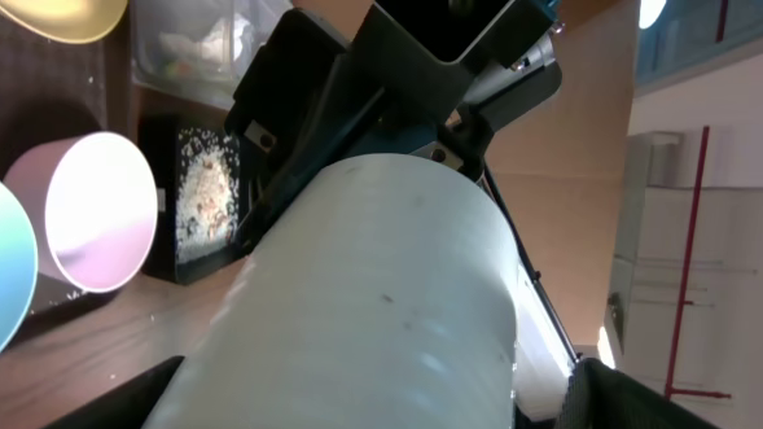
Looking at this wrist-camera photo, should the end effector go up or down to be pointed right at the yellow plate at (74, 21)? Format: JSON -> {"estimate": "up"}
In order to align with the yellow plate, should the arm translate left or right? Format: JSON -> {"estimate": "left"}
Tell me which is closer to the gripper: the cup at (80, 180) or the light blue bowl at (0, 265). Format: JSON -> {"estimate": "light blue bowl"}
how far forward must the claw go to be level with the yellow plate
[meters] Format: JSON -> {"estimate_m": 0.288}
